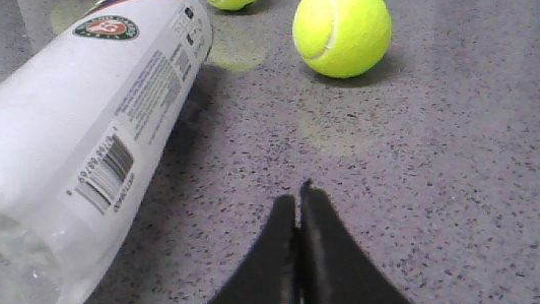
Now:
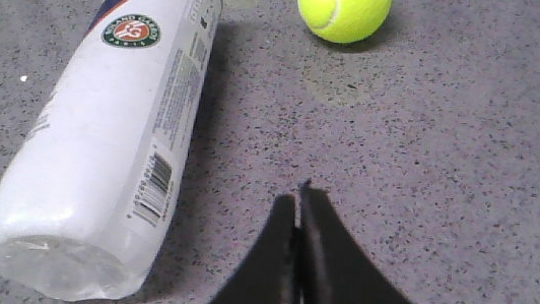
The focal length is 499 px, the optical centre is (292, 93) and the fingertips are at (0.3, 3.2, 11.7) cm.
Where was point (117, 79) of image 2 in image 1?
[81, 61]
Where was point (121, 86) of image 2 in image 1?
[84, 68]
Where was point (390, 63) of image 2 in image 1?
[393, 96]
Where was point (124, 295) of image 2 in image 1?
out of view
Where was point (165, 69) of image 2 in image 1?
[140, 63]
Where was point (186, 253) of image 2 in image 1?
[145, 279]
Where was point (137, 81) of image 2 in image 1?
[104, 65]
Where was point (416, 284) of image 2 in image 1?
out of view
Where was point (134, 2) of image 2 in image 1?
[114, 8]
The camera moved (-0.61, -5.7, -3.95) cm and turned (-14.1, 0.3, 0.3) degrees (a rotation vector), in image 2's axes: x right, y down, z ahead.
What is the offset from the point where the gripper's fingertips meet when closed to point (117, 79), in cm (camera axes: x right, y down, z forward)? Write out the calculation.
In image 1: (81, 61)
Lens distortion: small
With the camera's turn undone = (81, 61) rotated by (14.1, -0.3, -0.3) degrees = (67, -66)
Parallax in y = -66 - 79 = -145 px
Pixels from centre = -66 - 93 = -159 px
Depth = (focal length * move down - pixels from centre * move ahead) / parallax = (499 * (-5.7) - (-159) * (-3.95)) / (-145) = (-2844.3 - 628.05) / (-145) = -3472.35 / (-145) = 23.9 cm
Right of the camera = (x - centre x) * depth / focal length = (117 - 292) * 23.9 / 499 = -8.4 cm
Down from the camera = (y - centre y) * depth / focal length = (79 - 93) * 23.9 / 499 = -0.7 cm
From the fingertips = (right, down, depth) - fingertips = (-8.4, -0.7, 23.9) - (0.3, 3.2, 11.7) = (-8.7, -3.9, 12.2) cm
Would closing now pinch that exact spot? no
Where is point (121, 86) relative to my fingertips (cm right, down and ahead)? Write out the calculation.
In image 1: (84, 68)
Lens distortion: small
With the camera's turn undone = (84, 68) rotated by (14.1, -0.3, -0.3) degrees = (71, -58)
Parallax in y = -58 - 86 = -144 px
Pixels from centre = -58 - 93 = -151 px
Depth = (focal length * move down - pixels from centre * move ahead) / parallax = (499 * (-5.7) - (-151) * (-3.95)) / (-144) = (-2844.3 - 596.45) / (-144) = -3440.75 / (-144) = 23.9 cm
Right of the camera = (x - centre x) * depth / focal length = (121 - 292) * 23.9 / 499 = -8.2 cm
Down from the camera = (y - centre y) * depth / focal length = (86 - 93) * 23.9 / 499 = -0.3 cm
From the fingertips = (right, down, depth) - fingertips = (-8.2, -0.3, 23.9) - (0.3, 3.2, 11.7) = (-8.5, -3.5, 12.2) cm
Would closing now pinch that exact spot? no
